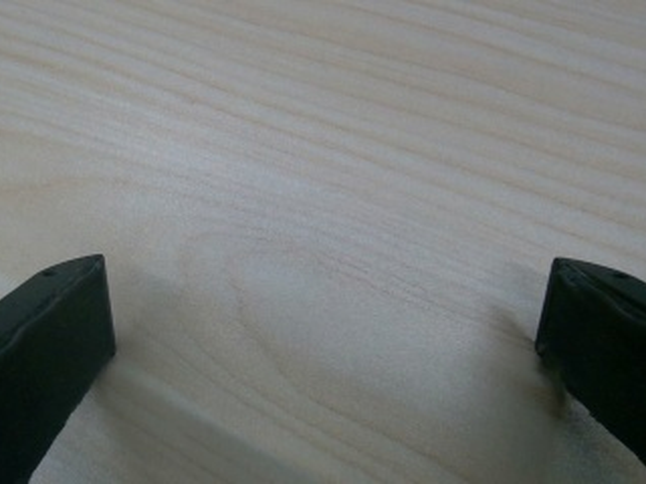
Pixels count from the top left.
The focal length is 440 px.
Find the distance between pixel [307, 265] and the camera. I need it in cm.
10.6 centimeters.
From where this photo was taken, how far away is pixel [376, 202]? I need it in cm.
11.5 centimeters from the camera.
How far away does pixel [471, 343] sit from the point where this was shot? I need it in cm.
Roughly 10.0 centimeters.
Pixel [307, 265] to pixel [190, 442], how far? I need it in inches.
About 1.8 inches.
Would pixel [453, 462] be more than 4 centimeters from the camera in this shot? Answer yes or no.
yes
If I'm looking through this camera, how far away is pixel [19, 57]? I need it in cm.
It's 13.0 centimeters away.
